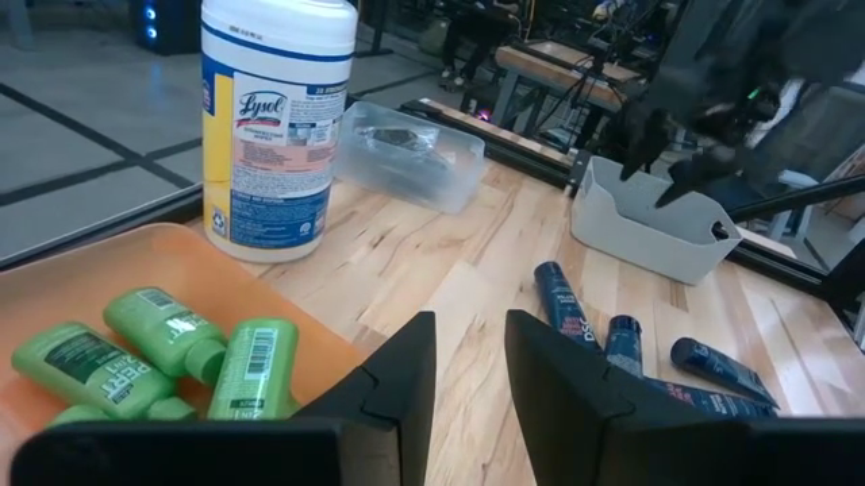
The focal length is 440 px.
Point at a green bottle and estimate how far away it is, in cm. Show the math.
Location: (179, 339)
Endpoints: (150, 360), (185, 308)
Span in pixels = √((185 − 150)² + (360 − 308)²) = 63 px
Real span ≈ 3.6 cm
Distance = focal length × real span ÷ span in pixels = 440 × 3.6 ÷ 63 = 25.1 cm
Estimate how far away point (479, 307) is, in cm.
42.0
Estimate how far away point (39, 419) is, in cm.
22.6
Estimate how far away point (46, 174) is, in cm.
178.9
